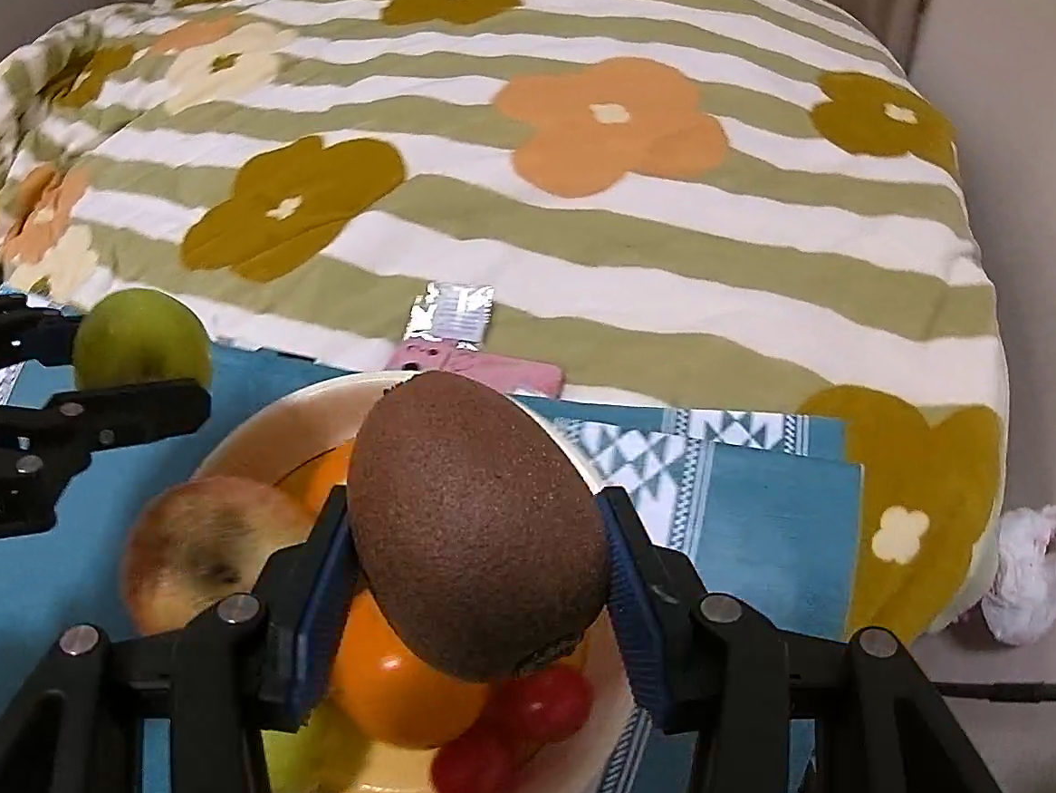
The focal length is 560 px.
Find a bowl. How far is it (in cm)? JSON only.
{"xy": [315, 420], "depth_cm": 23.7}
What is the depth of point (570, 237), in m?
0.546
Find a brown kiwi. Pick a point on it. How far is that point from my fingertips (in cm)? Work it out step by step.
Where the fingertips would meet: pixel (480, 516), depth ≈ 12.9 cm
Brown kiwi: pixel (475, 526), depth ≈ 9.1 cm
Ahead = object depth - fingertip depth = 9.1 - 12.9 = -3.8 cm
Right of the fingertips ≈ -0.1 cm
Down from the fingertips ≈ -0.9 cm
Straight-line distance = √(ahead² + right² + down²) = √((-3.8)² + (-0.1)² + (-0.9)²) = 3.9 cm
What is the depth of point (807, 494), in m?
0.203
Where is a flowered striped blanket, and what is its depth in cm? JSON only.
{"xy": [702, 194], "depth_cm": 54.0}
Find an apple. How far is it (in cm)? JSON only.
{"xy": [139, 333], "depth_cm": 15.5}
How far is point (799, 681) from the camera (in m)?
0.061
